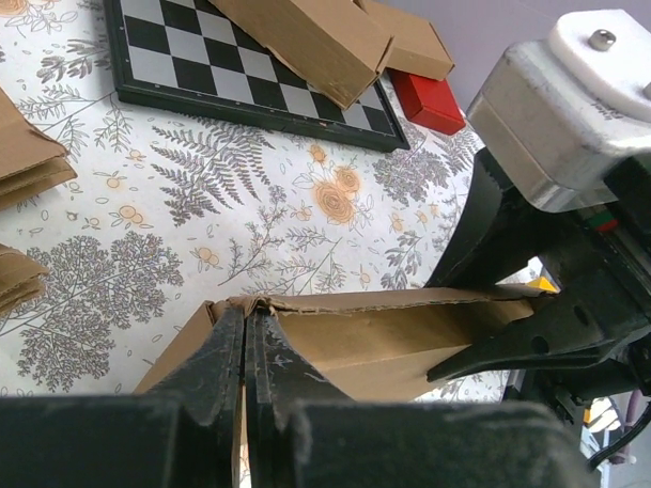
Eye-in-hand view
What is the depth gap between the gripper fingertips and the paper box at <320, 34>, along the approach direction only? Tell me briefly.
About 13.7 inches along the axis.
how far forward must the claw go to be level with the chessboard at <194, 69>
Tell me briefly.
Roughly 11.2 inches.
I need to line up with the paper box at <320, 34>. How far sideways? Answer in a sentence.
That's 2.3 inches right.
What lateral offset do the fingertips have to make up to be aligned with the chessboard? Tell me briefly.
Close to 2.0 inches left.
